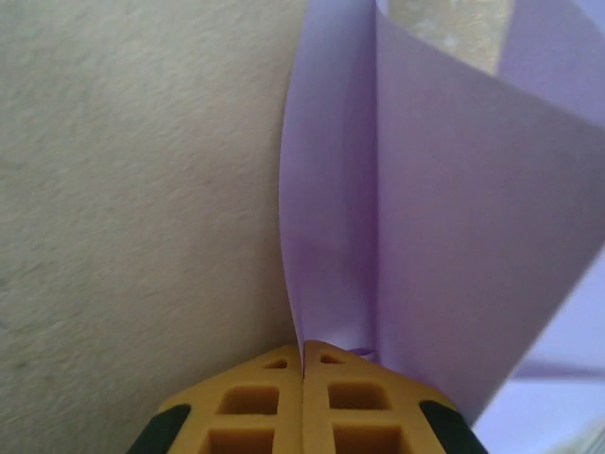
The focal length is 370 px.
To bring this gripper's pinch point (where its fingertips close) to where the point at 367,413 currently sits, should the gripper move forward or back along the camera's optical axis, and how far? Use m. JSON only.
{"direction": "back", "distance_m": 0.034}

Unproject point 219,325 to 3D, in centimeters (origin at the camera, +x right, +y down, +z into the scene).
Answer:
(-1.7, 2.2, 8.1)

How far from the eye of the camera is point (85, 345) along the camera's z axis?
0.211 ft

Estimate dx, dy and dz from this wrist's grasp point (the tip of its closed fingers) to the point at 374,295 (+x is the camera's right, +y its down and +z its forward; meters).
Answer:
(0.020, -0.015, 0.007)

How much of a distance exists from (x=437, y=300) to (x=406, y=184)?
0.02 meters

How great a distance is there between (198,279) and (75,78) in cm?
4.1

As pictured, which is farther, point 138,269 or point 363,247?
point 363,247

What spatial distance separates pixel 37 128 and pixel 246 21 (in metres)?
0.04

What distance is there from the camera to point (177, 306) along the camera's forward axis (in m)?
0.07

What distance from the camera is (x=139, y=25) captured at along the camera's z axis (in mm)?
57

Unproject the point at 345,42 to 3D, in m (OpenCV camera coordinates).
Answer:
(0.010, -0.040, 0.081)

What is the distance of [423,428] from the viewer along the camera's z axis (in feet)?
0.18

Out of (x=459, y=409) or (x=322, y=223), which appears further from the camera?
(x=322, y=223)

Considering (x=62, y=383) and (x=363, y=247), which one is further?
(x=363, y=247)

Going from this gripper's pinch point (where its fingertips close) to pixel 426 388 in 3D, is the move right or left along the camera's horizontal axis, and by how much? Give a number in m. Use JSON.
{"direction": "right", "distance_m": 0.023}

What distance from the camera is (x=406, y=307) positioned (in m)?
0.08

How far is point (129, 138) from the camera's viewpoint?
60 mm

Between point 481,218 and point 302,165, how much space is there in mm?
39

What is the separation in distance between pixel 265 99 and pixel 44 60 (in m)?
0.04

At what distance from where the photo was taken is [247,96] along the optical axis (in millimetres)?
71

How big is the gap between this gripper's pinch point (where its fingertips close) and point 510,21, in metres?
0.13

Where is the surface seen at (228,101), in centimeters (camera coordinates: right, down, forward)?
(-1.3, -2.3, 6.9)

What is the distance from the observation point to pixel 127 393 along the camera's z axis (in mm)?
71

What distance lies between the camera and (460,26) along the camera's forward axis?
105mm

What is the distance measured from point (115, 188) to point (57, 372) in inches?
1.31
